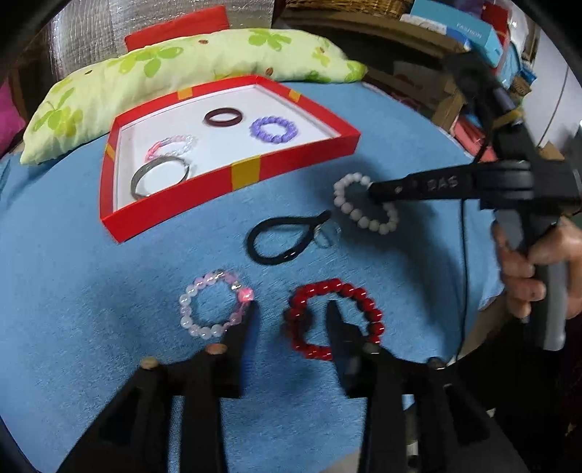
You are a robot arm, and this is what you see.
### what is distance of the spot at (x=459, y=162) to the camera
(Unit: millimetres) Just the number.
306

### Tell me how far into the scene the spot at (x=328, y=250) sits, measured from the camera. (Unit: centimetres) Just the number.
16.6

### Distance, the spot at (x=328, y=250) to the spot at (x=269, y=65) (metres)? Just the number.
0.396

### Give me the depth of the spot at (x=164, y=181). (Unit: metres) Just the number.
0.185

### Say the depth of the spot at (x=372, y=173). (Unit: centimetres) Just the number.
22.5

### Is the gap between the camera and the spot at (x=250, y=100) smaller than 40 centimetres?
Yes

